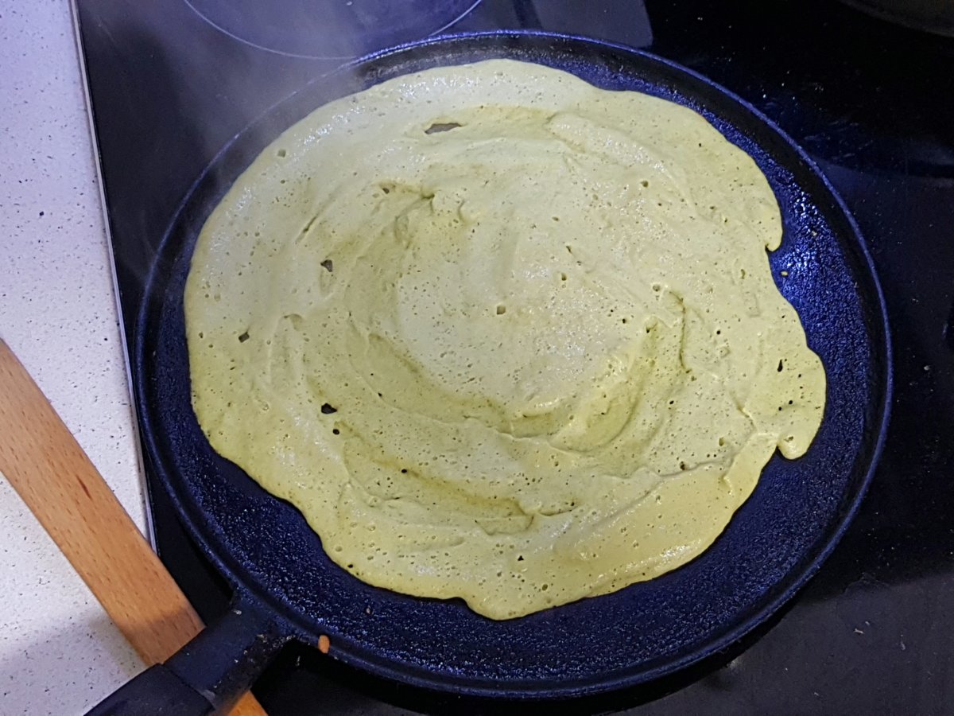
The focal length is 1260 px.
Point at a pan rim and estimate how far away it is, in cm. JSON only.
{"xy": [517, 689], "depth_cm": 39.4}
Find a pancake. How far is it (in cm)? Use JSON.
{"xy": [500, 332], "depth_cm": 44.8}
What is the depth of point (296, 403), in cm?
43.7
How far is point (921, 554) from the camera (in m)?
0.443
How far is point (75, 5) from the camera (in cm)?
53.6
